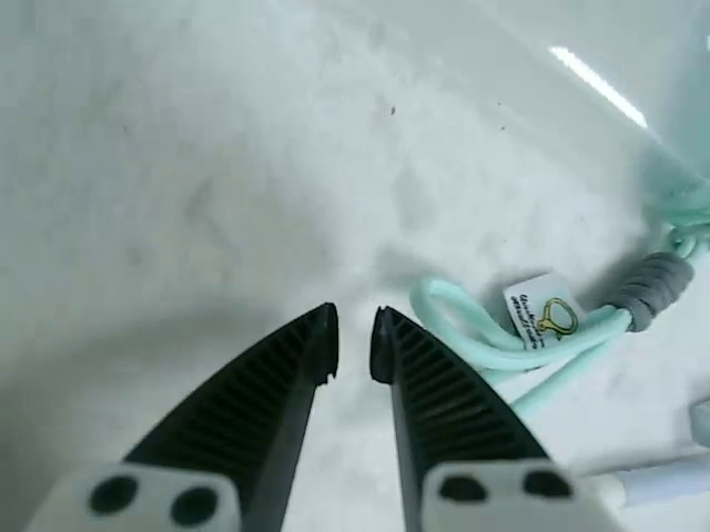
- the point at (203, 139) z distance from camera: 6.0in
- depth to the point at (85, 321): 5.6in
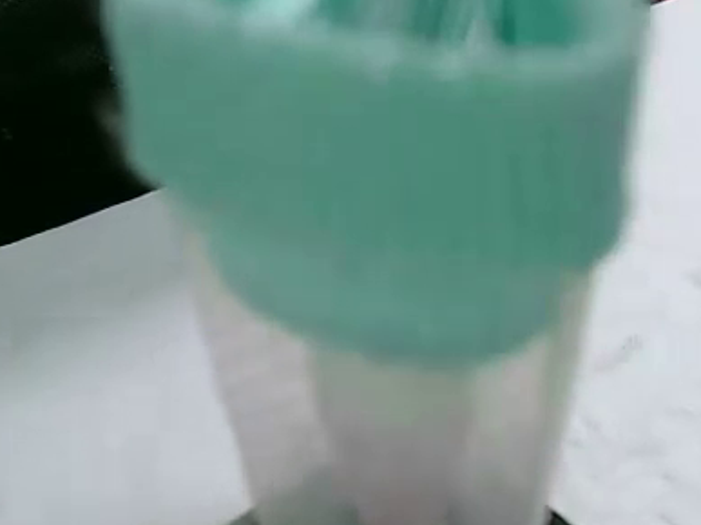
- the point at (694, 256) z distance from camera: 12.7in
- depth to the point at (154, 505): 11.5in
